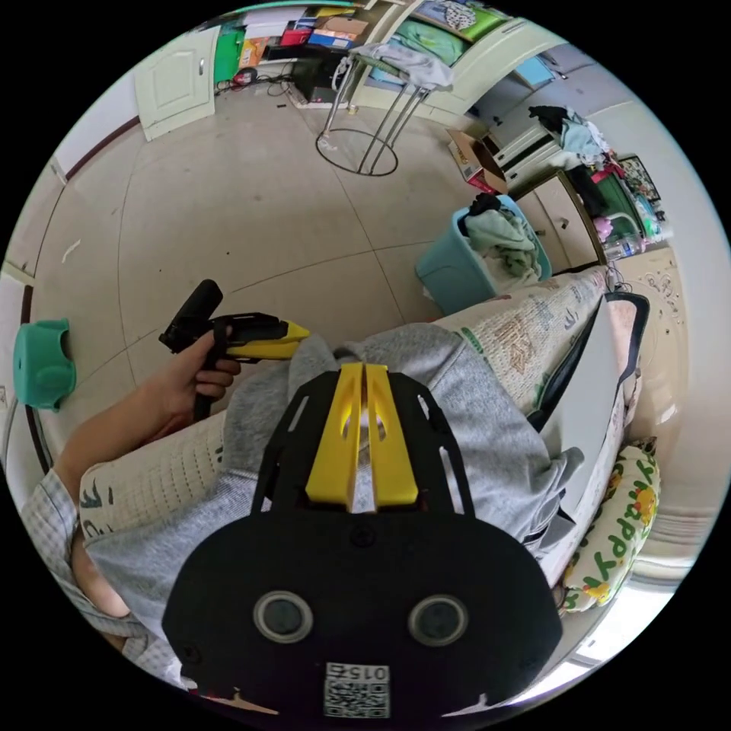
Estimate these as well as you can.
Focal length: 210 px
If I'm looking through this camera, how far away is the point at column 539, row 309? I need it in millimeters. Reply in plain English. Seen from the camera, the point at column 539, row 309 lies at a depth of 328 millimetres.
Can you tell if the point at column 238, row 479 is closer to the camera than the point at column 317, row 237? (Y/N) Y.
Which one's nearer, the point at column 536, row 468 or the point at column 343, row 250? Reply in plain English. The point at column 536, row 468 and the point at column 343, row 250 differ in depth, and the closer of them is the point at column 536, row 468.
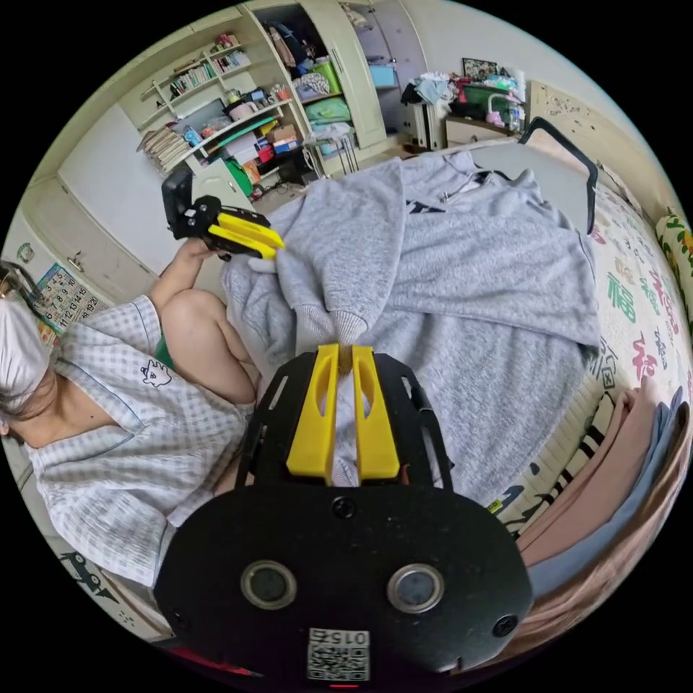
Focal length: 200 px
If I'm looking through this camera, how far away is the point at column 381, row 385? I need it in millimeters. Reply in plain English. Seen from the camera, the point at column 381, row 385 lies at a depth of 92 millimetres.
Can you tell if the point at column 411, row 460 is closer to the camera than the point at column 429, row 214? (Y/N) Y.
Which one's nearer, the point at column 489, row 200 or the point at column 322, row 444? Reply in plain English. The point at column 489, row 200 and the point at column 322, row 444 differ in depth, and the closer of them is the point at column 322, row 444.
